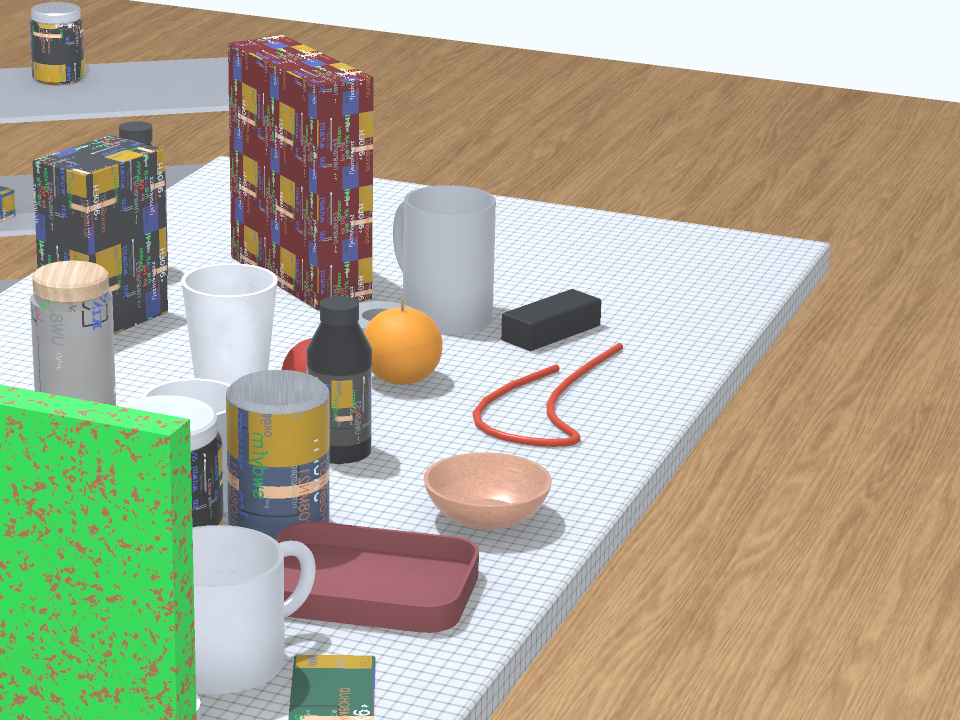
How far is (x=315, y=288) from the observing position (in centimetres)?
227.5

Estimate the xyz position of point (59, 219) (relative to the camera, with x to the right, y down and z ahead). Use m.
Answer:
(-0.357, -0.119, 2.174)

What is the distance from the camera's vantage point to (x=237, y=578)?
5.612ft

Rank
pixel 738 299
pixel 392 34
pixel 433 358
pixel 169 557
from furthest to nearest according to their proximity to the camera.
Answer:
pixel 392 34, pixel 738 299, pixel 433 358, pixel 169 557

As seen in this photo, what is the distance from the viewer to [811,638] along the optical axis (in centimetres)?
372.3

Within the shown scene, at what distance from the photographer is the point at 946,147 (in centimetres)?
594.9

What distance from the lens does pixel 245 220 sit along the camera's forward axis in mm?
2363

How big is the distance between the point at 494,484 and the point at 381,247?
1.841ft

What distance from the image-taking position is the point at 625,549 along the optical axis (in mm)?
3977

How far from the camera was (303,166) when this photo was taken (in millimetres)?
2249

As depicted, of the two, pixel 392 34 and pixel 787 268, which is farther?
pixel 392 34

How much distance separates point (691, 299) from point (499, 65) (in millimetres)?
4241

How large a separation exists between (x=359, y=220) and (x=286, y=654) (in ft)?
2.16

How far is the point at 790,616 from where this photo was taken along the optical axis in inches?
148.99

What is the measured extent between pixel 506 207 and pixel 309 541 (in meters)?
0.78

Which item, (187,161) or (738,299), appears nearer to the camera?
(738,299)

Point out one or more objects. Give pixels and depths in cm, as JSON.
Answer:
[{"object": "can", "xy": [277, 450], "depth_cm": 181.4}, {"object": "jar", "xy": [73, 331], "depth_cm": 193.1}]

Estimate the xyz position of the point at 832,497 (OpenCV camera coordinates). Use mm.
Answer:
(574, 224, 4169)
